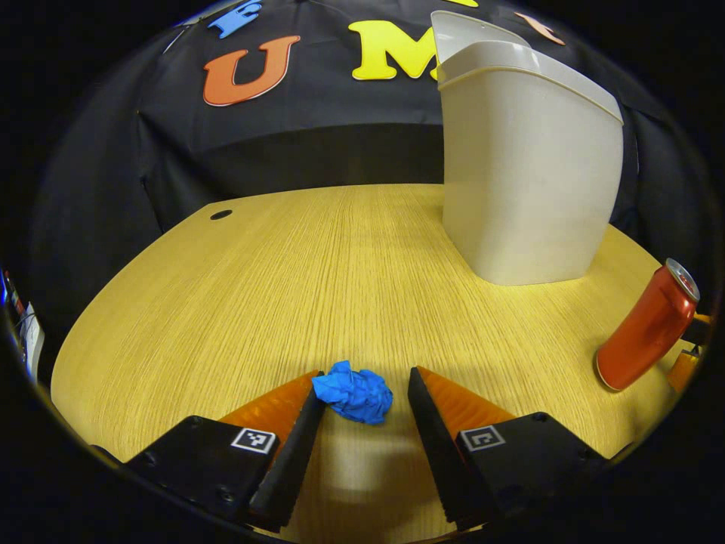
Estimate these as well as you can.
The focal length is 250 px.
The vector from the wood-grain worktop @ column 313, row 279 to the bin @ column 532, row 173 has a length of 24 centimetres.
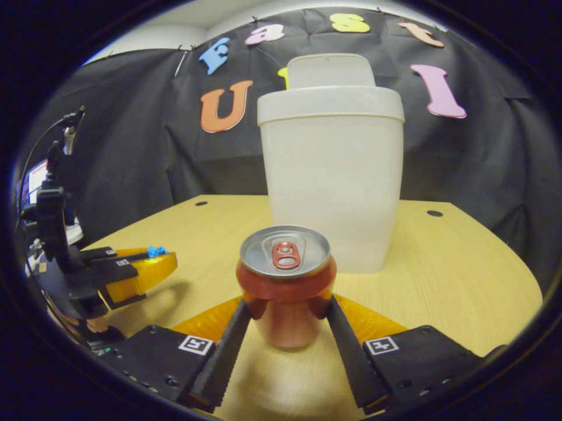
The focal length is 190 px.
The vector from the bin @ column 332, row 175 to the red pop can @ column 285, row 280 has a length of 17 centimetres.
